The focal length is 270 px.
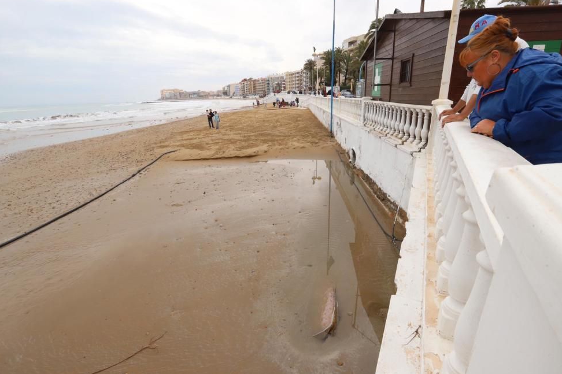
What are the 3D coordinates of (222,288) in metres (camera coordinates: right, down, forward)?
(-0.90, 1.55, 4.12)

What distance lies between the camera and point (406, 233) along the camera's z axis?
2.57 m

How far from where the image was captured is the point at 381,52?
42.3ft

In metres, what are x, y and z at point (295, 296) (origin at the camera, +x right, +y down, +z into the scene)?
(0.20, 1.57, 3.89)

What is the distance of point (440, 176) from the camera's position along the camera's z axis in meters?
2.85

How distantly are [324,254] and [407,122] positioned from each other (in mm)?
3282

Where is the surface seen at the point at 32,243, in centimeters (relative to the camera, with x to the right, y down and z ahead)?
(-535, 121, 577)

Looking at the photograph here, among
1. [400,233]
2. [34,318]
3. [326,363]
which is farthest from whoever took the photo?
[400,233]

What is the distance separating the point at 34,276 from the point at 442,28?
36.4 feet

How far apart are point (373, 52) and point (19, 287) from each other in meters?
15.8

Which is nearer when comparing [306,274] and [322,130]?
[306,274]

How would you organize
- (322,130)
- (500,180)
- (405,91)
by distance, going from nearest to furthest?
(500,180) → (405,91) → (322,130)

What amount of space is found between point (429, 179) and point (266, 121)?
19323 millimetres

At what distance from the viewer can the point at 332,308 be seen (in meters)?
3.55

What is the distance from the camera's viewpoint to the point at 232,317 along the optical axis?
3629mm

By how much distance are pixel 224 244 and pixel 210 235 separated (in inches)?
18.6

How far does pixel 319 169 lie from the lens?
31.8 feet

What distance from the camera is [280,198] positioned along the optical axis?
280 inches

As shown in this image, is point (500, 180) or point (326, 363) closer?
point (500, 180)

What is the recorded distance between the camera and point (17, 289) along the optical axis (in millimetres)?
4345

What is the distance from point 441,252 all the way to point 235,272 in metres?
3.31

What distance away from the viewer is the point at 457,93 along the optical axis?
7863 millimetres

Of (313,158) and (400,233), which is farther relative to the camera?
(313,158)
